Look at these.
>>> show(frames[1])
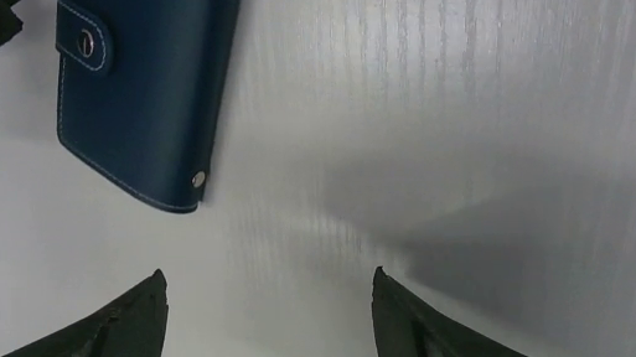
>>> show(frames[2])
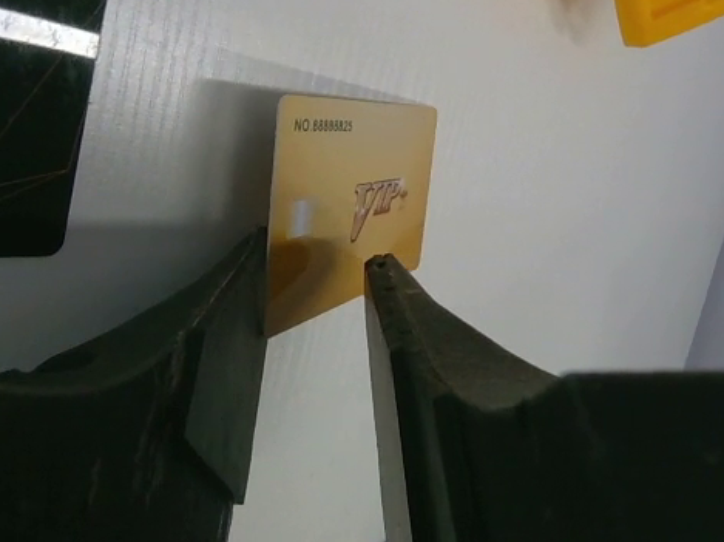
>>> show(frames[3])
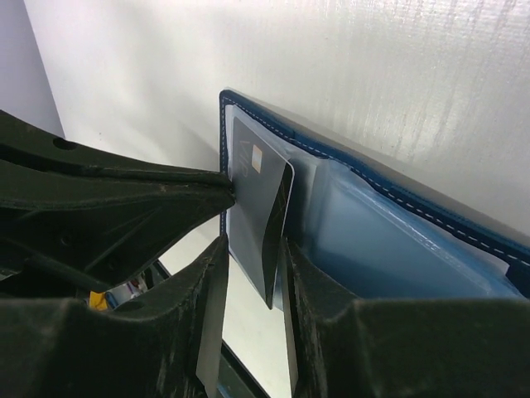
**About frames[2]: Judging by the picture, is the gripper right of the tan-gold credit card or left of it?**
left

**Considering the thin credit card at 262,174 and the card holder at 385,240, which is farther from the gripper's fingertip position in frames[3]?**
the card holder

